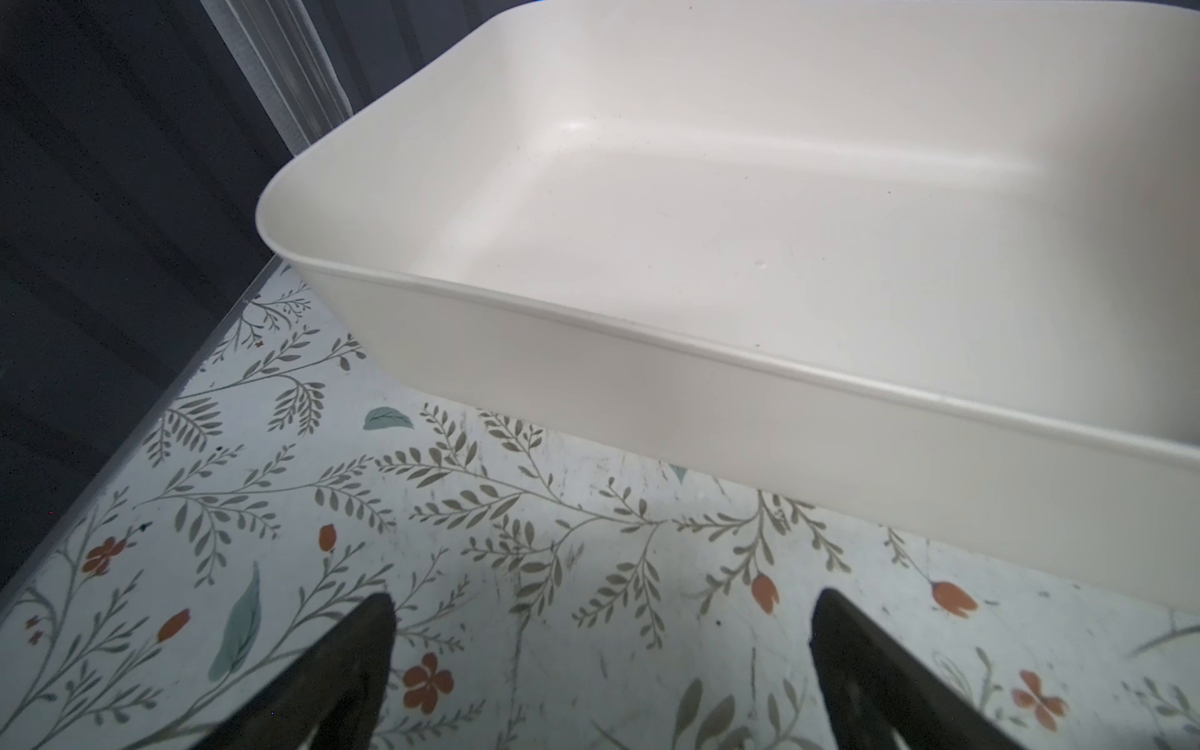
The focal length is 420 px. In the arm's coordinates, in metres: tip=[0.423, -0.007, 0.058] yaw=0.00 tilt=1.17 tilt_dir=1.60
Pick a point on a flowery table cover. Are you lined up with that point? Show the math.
Flowery table cover: at (602, 584)
Going straight down, the gripper lands at: (609, 649)
Gap right in the picture ≈ -0.002 m
Gap up in the picture ≈ 0.017 m
Picture right, in the arm's axes = (cos(yaw), sin(yaw)) = (cos(0.00), sin(0.00)) = (1.000, 0.000)
Picture up, in the arm's axes = (-sin(yaw), cos(yaw)) = (0.000, 1.000)
Move = gap right × picture right + gap up × picture up = -0.002 × (1.000, 0.000) + 0.017 × (0.000, 1.000) = (-0.002, 0.017) m
Target = tip + move = (0.423, -0.007) + (-0.002, 0.017) = (0.421, 0.010) m
Distance to move = √((-0.002)² + 0.017²) = 0.017 m
Lined up (within 0.02 m)? 0.017 < 0.02, so yes
